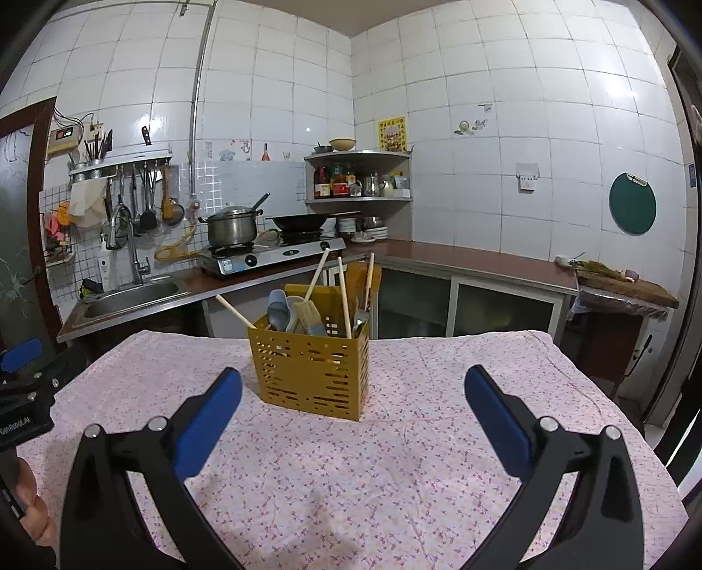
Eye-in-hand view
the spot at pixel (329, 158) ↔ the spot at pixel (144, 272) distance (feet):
4
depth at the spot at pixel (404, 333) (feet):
5
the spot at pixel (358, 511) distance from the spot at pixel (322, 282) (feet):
4
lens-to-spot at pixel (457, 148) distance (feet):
5
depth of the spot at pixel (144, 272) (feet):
3
